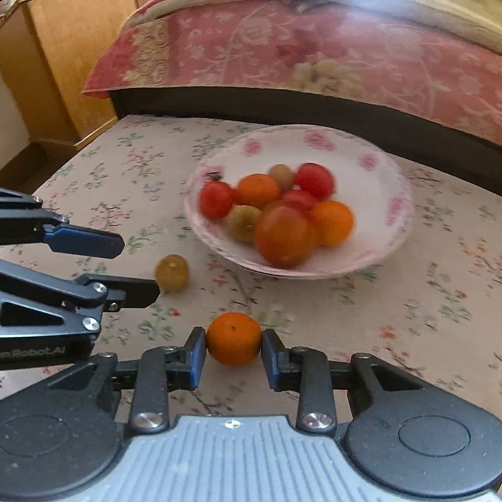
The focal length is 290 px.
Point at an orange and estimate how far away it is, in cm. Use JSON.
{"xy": [232, 337], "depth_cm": 13.5}
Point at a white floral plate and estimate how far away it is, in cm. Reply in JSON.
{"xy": [372, 184], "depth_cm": 22.1}
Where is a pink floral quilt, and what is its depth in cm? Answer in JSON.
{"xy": [419, 70], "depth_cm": 18.5}
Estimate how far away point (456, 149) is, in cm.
21.2
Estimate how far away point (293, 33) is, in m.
0.23
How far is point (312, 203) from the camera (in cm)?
20.2
